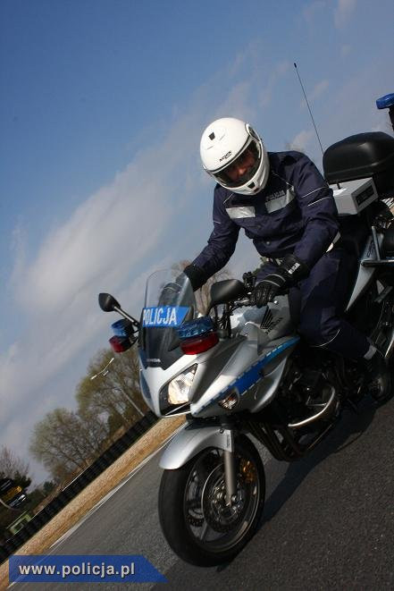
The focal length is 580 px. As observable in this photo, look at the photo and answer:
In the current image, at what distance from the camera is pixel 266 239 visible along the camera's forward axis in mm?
4070

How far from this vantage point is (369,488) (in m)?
3.22

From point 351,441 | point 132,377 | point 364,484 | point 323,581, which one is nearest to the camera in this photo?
point 323,581

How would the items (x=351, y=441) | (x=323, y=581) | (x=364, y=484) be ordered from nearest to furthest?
(x=323, y=581) → (x=364, y=484) → (x=351, y=441)

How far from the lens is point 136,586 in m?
3.85

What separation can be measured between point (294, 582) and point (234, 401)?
92 cm

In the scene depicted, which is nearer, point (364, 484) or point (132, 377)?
point (364, 484)

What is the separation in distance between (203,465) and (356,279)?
1.73m

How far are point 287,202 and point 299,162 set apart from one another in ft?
0.90

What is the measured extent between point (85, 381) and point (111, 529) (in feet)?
219

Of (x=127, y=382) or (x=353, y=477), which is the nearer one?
(x=353, y=477)

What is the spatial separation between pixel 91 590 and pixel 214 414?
2.14m

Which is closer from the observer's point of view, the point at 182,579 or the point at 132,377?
the point at 182,579

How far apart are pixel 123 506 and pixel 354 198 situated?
14.2 feet

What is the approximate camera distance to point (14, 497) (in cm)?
1459

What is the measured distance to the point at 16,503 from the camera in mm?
14352

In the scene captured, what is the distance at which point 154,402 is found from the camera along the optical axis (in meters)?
3.16

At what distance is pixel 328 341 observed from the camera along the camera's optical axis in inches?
143

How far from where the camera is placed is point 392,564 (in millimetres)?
2539

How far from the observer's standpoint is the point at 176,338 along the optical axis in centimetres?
317

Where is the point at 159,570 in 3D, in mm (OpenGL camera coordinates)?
(-249, -1828, -3842)

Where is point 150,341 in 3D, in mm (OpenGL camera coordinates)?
(-265, -260, -3297)

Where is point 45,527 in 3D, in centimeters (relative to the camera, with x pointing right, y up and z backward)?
(-273, -417, -1041)
